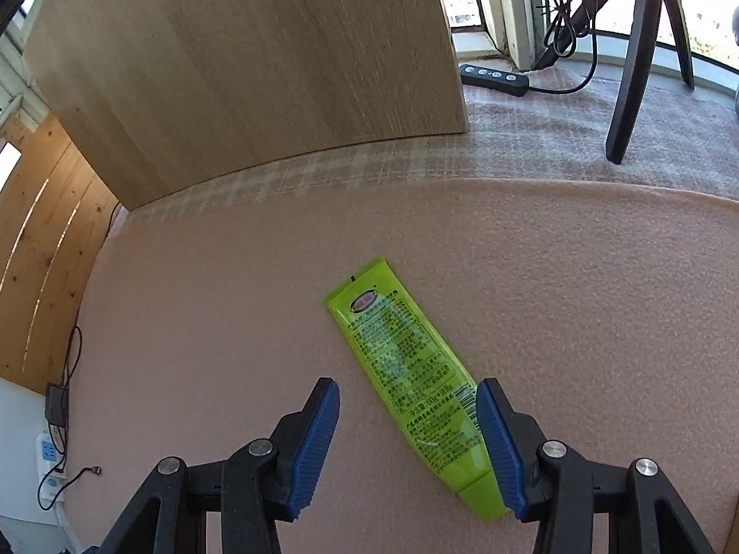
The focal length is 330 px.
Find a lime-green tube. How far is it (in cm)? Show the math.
Location: (423, 384)
Endpoints: (393, 418), (465, 369)
Size in pixels = √((465 − 393)² + (418 − 369)²) = 87 px
Real size ≈ 4.1 cm
Depth = focal length × real size / size in pixels = 330 × 4.1 / 87 = 15.6 cm
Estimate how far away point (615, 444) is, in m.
0.121
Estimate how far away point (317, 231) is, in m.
0.221
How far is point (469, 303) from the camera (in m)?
0.170
